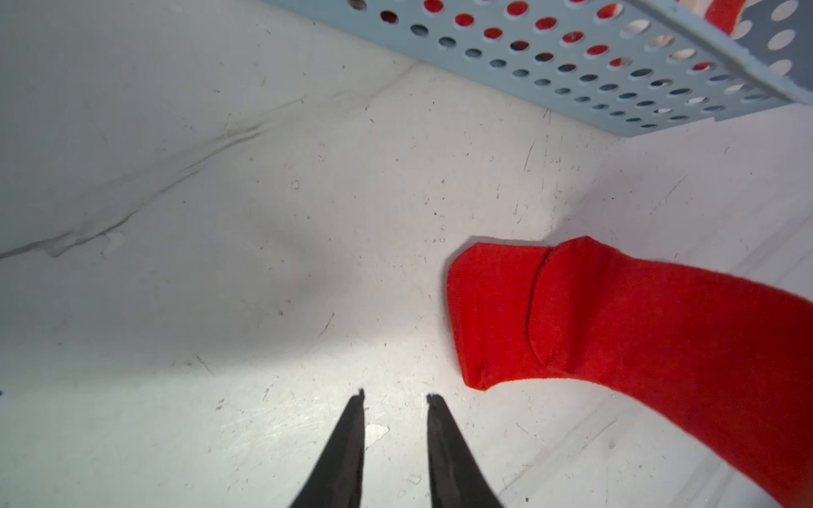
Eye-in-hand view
Question: What's the horizontal offset of the fuzzy red bear-motif sock from the tool tip in this view, in cm?
Answer: right by 13.3 cm

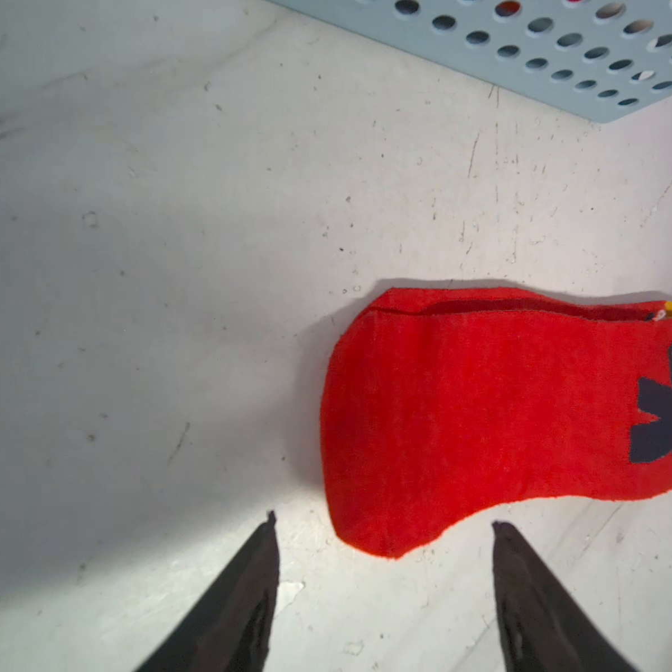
Question: What's the horizontal offset of the fuzzy red bear-motif sock from the tool tip in this view, in cm?
Answer: right by 4.4 cm

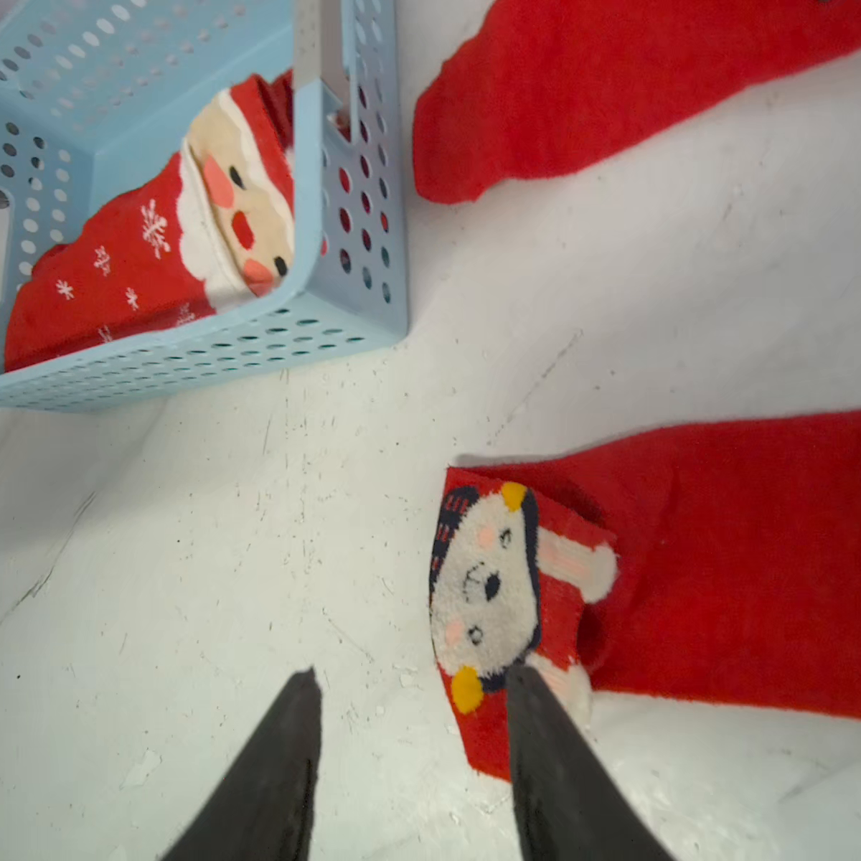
Question: What's the horizontal offset of the blue basket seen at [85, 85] from the tool tip in this view, in cm?
Answer: left by 21.7 cm

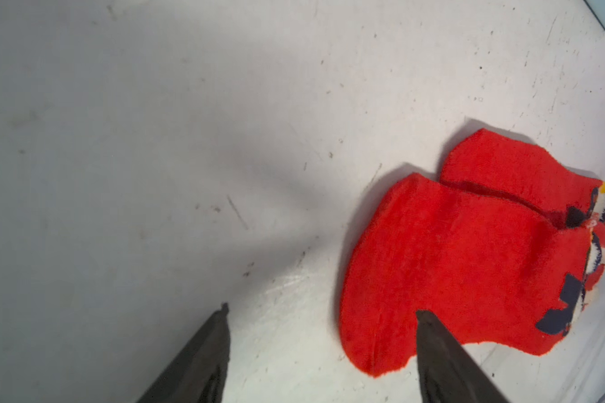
Question: What's the horizontal offset of the fuzzy red bear-motif sock seen at [454, 253] from the tool tip in this view, in cm?
Answer: right by 6.0 cm

